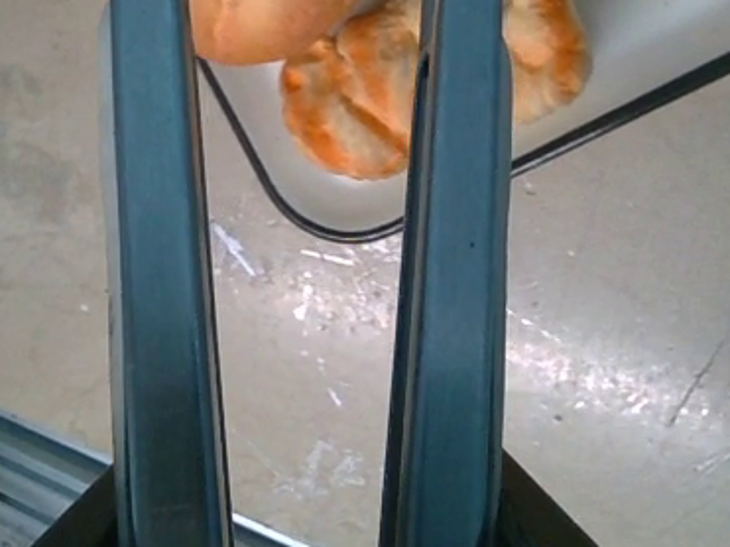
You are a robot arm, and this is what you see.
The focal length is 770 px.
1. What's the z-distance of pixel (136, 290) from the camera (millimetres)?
Roughly 75 millimetres from the viewpoint.
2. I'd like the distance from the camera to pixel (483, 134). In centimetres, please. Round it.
Roughly 8 centimetres.
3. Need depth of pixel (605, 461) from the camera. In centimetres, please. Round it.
Maybe 33 centimetres.
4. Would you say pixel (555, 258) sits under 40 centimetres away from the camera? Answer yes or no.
Yes
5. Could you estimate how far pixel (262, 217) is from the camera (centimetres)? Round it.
36 centimetres from the camera.
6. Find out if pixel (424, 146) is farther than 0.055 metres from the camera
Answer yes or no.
Yes
